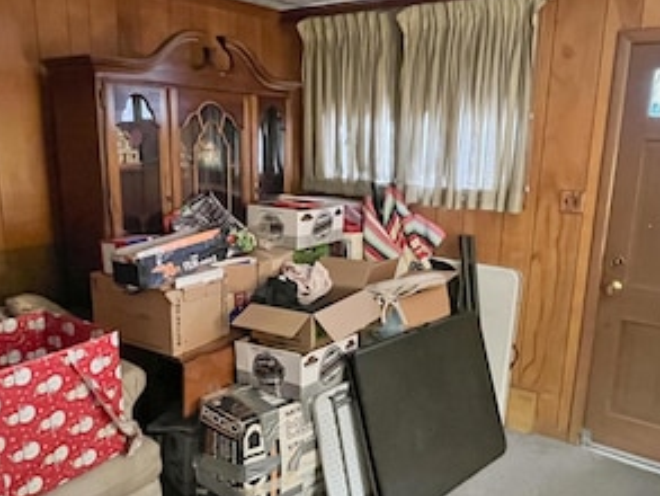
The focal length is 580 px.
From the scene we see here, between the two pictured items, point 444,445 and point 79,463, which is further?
point 444,445

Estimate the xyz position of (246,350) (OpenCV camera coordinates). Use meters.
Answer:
(-0.33, 0.42, 2.34)

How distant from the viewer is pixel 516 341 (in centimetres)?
300

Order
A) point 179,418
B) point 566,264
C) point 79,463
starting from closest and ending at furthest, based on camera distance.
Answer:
point 79,463 < point 179,418 < point 566,264

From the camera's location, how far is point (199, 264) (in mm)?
2316

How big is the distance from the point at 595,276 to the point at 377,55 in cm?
159

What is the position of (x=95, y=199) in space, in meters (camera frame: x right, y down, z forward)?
(-0.94, -0.19, 2.38)

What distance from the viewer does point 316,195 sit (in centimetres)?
345

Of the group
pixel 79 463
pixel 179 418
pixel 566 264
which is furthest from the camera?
pixel 566 264

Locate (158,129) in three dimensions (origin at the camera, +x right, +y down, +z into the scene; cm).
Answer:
(-72, -50, 252)

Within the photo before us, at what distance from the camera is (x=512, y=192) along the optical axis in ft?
9.30

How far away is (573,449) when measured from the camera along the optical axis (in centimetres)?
286

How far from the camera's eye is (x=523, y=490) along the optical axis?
8.30 feet

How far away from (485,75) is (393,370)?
4.84 ft

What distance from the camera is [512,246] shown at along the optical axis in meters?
2.95

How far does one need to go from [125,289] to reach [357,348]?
954mm

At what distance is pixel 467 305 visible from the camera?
3.01 m

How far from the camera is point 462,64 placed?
287cm

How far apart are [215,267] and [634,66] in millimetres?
1985

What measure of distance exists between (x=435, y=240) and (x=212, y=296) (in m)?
1.31

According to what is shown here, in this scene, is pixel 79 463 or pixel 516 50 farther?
pixel 516 50

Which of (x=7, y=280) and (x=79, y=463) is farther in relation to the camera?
(x=7, y=280)

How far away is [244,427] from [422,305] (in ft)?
3.54
